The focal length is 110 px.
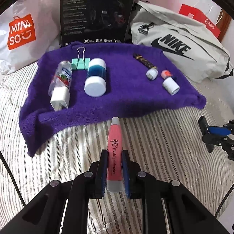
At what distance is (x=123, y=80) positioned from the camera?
224 mm

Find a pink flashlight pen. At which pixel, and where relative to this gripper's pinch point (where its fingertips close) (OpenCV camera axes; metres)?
(114,143), offset (0.001, -0.015, -0.008)

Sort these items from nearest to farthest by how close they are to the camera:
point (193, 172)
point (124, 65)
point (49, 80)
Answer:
point (193, 172) → point (49, 80) → point (124, 65)

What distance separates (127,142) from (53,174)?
0.394 feet

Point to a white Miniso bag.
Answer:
(20, 34)

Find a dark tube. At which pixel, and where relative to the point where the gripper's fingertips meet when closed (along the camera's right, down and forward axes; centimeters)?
(143, 60), offset (7.5, -19.9, 14.1)

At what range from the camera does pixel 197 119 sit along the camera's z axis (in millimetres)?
215

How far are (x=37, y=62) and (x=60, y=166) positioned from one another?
0.872ft

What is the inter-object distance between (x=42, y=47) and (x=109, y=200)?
1.270 feet

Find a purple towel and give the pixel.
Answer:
[125,100]

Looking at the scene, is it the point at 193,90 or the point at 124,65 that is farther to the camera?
the point at 124,65

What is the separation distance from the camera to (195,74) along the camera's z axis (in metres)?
0.28

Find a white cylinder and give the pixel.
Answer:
(169,84)

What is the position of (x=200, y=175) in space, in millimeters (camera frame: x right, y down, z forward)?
(163, 107, 146)

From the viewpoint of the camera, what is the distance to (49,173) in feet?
0.39

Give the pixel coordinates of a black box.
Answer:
(94, 19)

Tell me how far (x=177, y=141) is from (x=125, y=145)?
100 mm

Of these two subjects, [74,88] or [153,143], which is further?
[74,88]

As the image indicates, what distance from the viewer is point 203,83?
32.2 cm

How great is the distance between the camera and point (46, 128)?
0.13m

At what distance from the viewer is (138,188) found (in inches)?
2.61

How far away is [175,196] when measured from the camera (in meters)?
0.05

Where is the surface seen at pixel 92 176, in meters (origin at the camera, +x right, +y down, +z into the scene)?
(-0.019, 0.045, 0.073)
